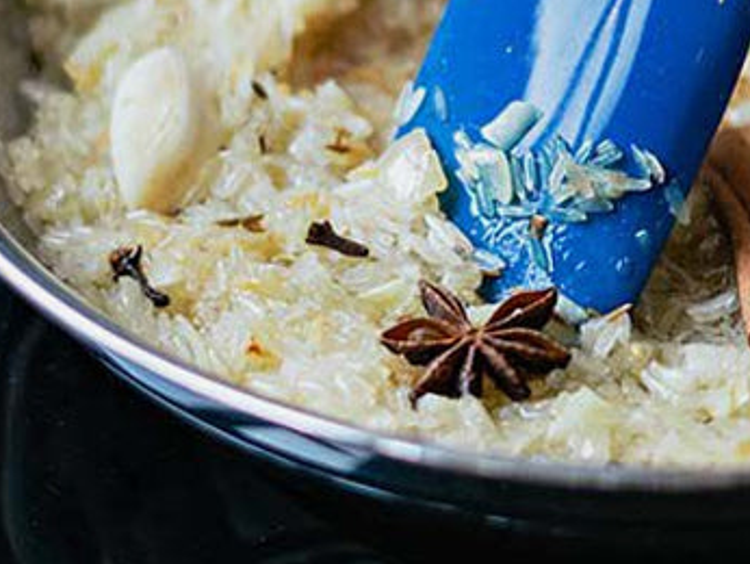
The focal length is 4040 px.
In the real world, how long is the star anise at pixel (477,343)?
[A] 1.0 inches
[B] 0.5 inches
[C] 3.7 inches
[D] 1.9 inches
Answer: A
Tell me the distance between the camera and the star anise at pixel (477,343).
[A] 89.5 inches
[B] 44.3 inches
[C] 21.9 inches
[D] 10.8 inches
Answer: C
